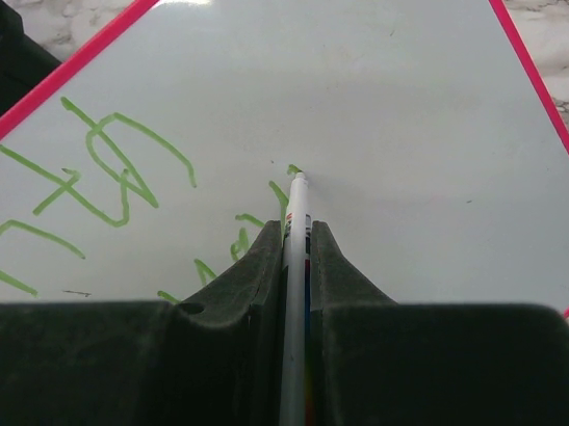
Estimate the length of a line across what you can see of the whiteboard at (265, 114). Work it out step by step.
True size ≈ 25.8 cm
Endpoints: (13, 110), (560, 119)
Apparent size = √((560 − 13)² + (119 − 110)²) = 547 px
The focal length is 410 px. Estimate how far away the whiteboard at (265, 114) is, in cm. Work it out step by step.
Depth = focal length × true size / apparent size = 410 × 25.8 / 547 = 19.3 cm
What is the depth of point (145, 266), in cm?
18.3
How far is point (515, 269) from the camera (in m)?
0.243
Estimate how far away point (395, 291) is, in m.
0.223
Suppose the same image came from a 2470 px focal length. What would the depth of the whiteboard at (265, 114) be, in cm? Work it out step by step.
Depth = focal length × true size / apparent size = 2470 × 25.8 / 547 = 116.5 cm
